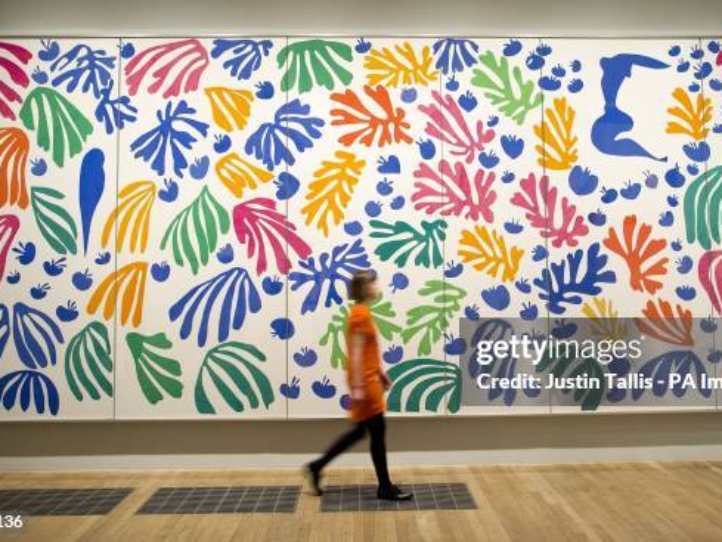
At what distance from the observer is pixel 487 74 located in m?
4.63

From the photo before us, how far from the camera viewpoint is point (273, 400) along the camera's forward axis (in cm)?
450

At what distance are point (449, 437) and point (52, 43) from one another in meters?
4.00

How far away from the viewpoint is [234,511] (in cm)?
364

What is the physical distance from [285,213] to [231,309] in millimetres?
778

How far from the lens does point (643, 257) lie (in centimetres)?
456

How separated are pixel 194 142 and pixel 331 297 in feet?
4.85

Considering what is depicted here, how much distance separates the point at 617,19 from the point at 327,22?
218 centimetres

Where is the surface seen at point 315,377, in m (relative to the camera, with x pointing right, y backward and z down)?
(-0.32, -4.50, 0.75)

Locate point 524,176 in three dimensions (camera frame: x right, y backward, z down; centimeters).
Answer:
(118, -458, -68)

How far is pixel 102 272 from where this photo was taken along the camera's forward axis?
4.54 m

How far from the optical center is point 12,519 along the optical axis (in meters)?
3.57

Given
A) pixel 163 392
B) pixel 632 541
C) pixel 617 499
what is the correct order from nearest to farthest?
1. pixel 632 541
2. pixel 617 499
3. pixel 163 392

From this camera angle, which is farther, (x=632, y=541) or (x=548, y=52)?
(x=548, y=52)

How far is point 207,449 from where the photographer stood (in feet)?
14.8

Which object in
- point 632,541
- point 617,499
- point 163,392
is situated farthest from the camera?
point 163,392

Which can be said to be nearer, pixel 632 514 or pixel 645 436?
pixel 632 514

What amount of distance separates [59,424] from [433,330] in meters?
2.70

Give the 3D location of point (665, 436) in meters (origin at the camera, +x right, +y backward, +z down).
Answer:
(2.20, -4.56, 1.19)

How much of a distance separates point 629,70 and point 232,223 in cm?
310

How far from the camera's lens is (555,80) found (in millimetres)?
4631

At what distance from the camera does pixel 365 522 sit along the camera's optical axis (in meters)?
3.41

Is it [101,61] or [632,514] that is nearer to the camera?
[632,514]
